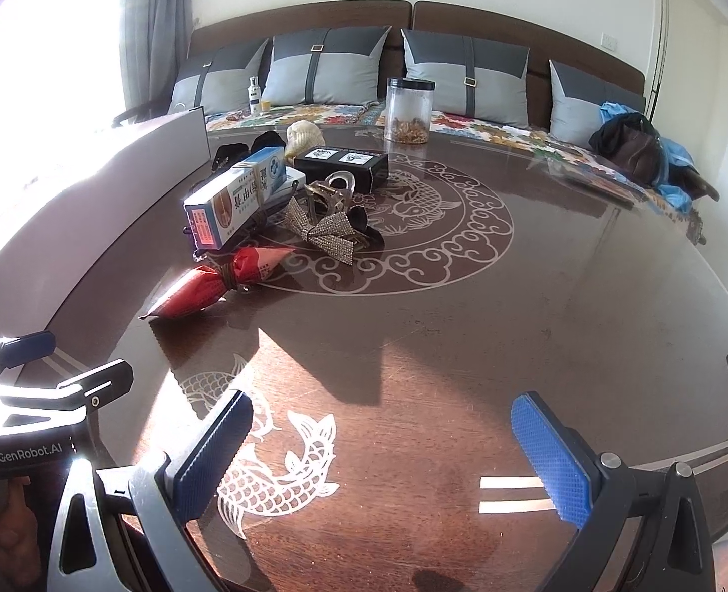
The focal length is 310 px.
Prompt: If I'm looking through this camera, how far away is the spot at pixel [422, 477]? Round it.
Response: 13 centimetres

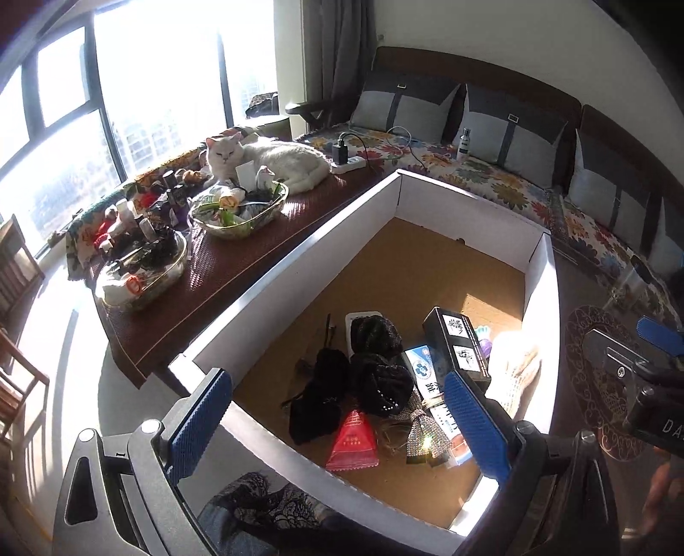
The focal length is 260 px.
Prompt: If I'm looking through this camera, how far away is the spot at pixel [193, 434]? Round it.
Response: 7 centimetres

